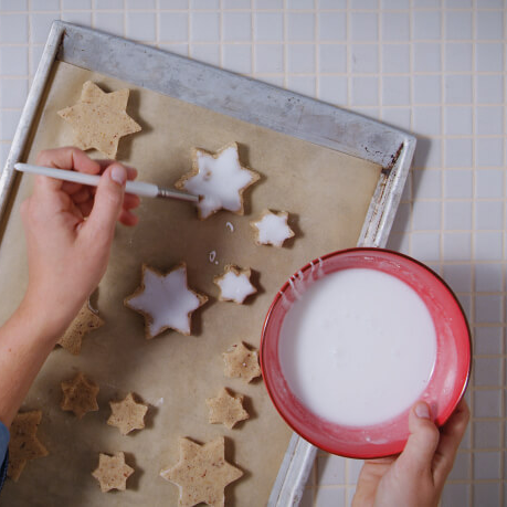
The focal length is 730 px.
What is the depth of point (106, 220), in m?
0.553
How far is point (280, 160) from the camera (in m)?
0.629
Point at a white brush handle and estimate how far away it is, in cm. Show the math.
Pixel: (87, 179)
Edges: (14, 166), (158, 191)
Apparent size = sqrt((158 - 14)**2 + (191 - 166)**2) = 146 px
True size ~ 11.6 cm
Depth = focal length * true size / apparent size = 730 * 11.6 / 146 = 58.0 cm
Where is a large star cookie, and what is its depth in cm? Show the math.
Pixel: (165, 300)
Edges: (141, 276), (190, 323)
Apparent size = sqrt((190 - 141)**2 + (323 - 276)**2) = 68 px
True size ~ 5.7 cm
Depth = focal length * true size / apparent size = 730 * 5.7 / 68 = 61.2 cm
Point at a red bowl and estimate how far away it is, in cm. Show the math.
Pixel: (437, 381)
Edges: (289, 425), (449, 288)
Apparent size = sqrt((449 - 289)**2 + (425 - 288)**2) = 211 px
True size ~ 16.2 cm
Depth = focal length * true size / apparent size = 730 * 16.2 / 211 = 56.0 cm
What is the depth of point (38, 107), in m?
0.625
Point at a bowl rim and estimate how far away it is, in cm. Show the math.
Pixel: (390, 445)
Edges: (344, 456), (383, 249)
Apparent size = sqrt((383 - 344)**2 + (456 - 249)**2) = 211 px
True size ~ 16.3 cm
Depth = focal length * true size / apparent size = 730 * 16.3 / 211 = 56.4 cm
